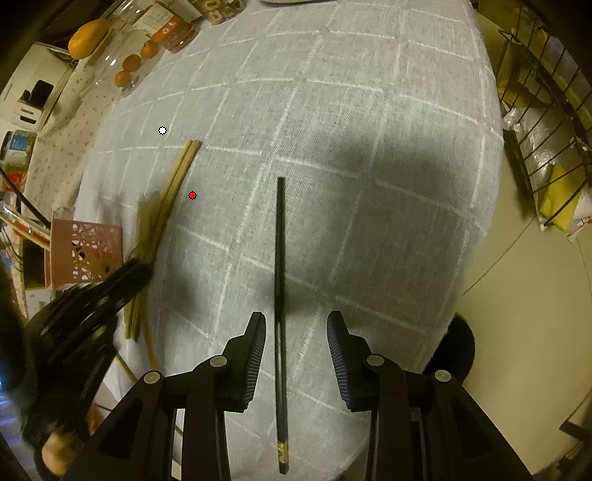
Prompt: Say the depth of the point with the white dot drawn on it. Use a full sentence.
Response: The point with the white dot drawn on it lies at roughly 19.1 centimeters from the camera.

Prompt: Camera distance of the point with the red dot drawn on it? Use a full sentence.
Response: The point with the red dot drawn on it appears at a camera distance of 17.1 centimeters.

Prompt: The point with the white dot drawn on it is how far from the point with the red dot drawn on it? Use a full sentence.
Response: The straight-line distance between the point with the red dot drawn on it and the point with the white dot drawn on it is 11.3 centimeters.

